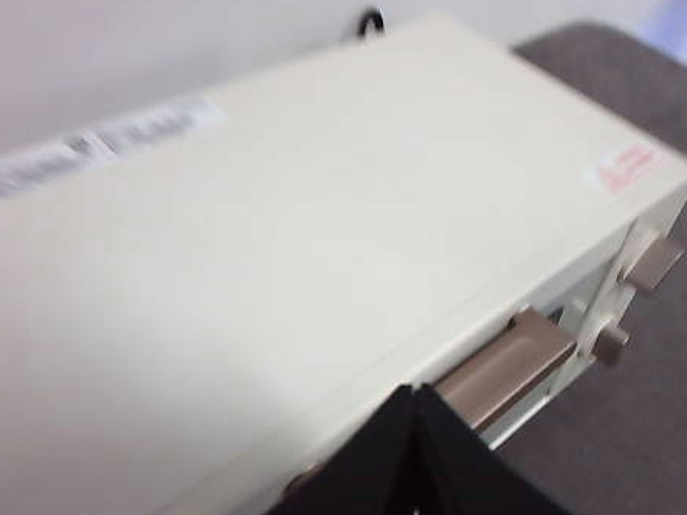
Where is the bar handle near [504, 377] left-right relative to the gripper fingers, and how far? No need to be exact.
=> The left-right offset of the bar handle near [504, 377] with respect to the end effector is 4cm to the right.
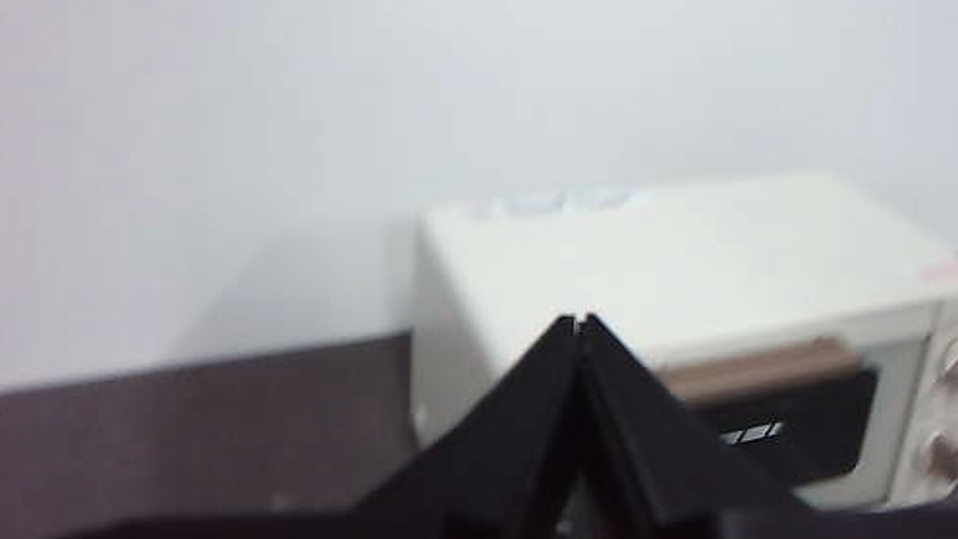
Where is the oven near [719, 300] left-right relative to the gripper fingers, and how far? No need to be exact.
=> The left-right offset of the oven near [719, 300] with respect to the end effector is 9cm to the right.
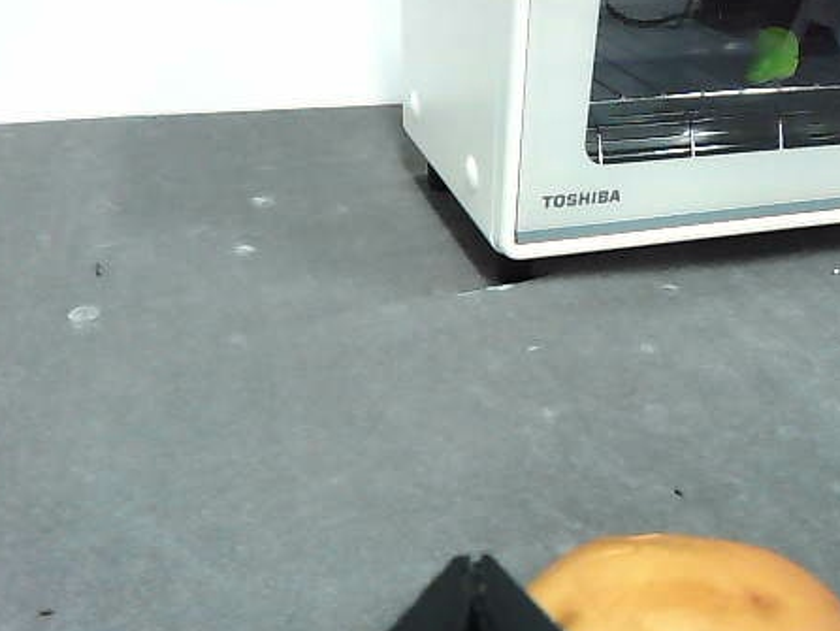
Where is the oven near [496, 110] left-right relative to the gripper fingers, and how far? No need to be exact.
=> The left-right offset of the oven near [496, 110] with respect to the end effector is 1cm to the right.
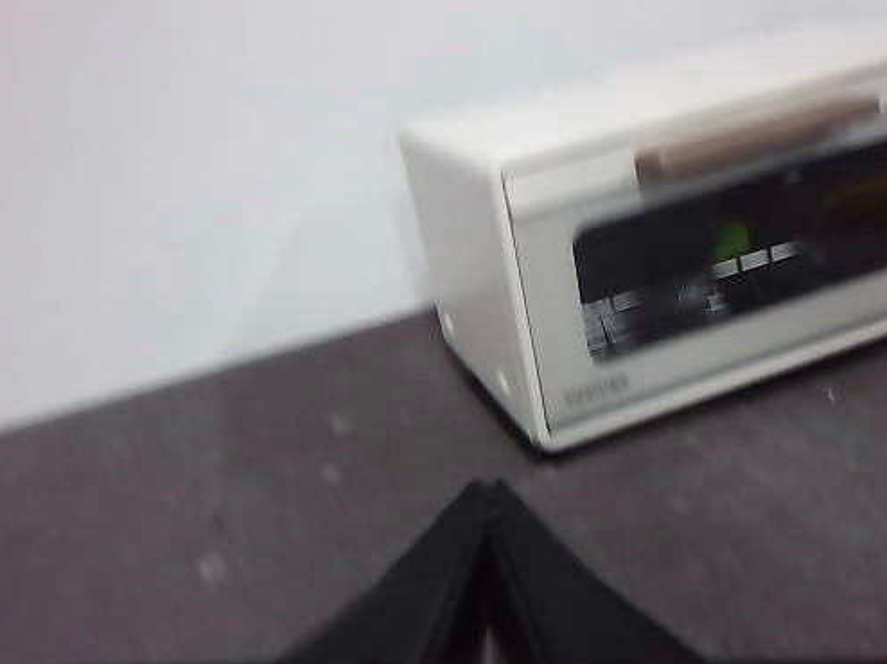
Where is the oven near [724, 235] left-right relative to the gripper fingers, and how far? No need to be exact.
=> The left-right offset of the oven near [724, 235] with respect to the end effector is 14cm to the right.
